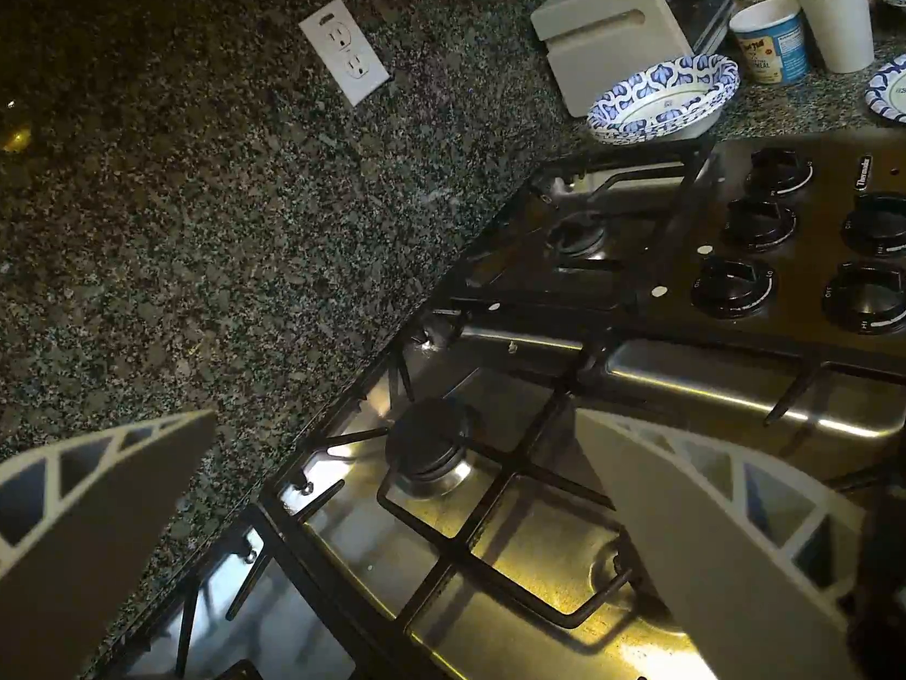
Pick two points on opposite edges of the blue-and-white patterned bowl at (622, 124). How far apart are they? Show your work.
Actual size ≈ 18.2 cm
Opposite edges: (589, 128), (738, 69)
Apparent size = √((738 − 589)² + (128 − 69)²) = 160 px
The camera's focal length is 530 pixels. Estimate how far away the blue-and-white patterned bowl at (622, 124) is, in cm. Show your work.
Distance = focal length × actual size ÷ apparent size = 530 × 18.2 ÷ 160 = 60.3 cm
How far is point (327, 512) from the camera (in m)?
0.46
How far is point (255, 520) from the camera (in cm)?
49.0
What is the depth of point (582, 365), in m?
0.42
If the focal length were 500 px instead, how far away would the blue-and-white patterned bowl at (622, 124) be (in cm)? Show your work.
Distance = focal length × actual size ÷ apparent size = 500 × 18.2 ÷ 160 = 56.9 cm
